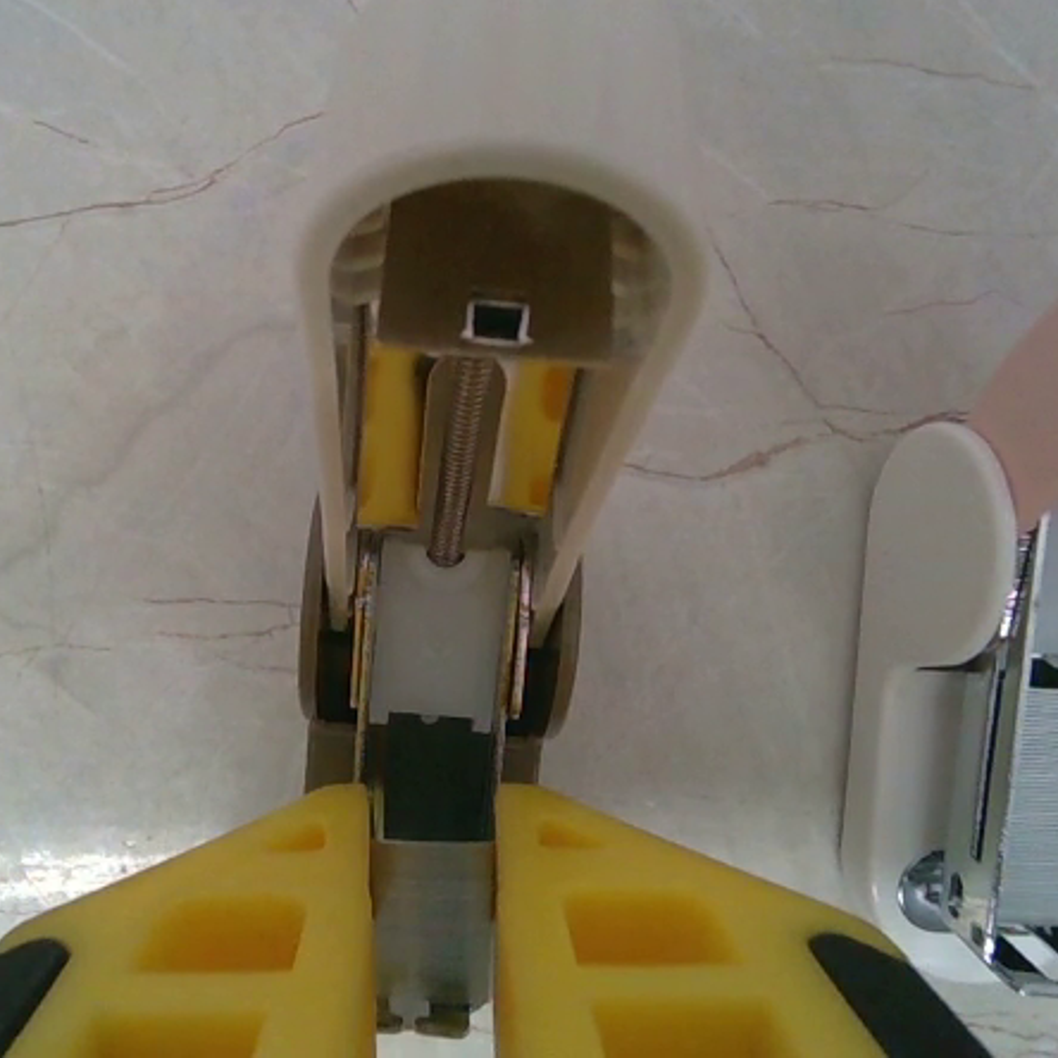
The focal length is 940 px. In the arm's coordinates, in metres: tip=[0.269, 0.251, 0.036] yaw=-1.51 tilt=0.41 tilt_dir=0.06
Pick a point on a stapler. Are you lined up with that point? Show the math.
Stapler: pixel (1021, 635)
Going straight down, the gripper lands at: (428, 842)
Offset right in the picture ≈ 0.059 m
Offset up in the picture ≈ 0.019 m
Picture right, in the arm's axes = (cos(yaw), sin(yaw)) = (cos(-1.51), sin(-1.51)) = (0.061, -0.998)
Picture up, in the arm's axes = (-sin(yaw), cos(yaw)) = (0.998, 0.061)
Move = offset right * picture right + offset up * picture up = 0.059 * (0.061, -0.998) + 0.019 * (0.998, 0.061) = (0.023, -0.058) m
Target = tip + move = (0.269, 0.251) + (0.023, -0.058) = (0.292, 0.193) m
Length of the move = sqrt(0.023^2 + (-0.058)^2) = 0.062 m
Lined up (within 0.02 m)? 0.062 >= 0.02, so no
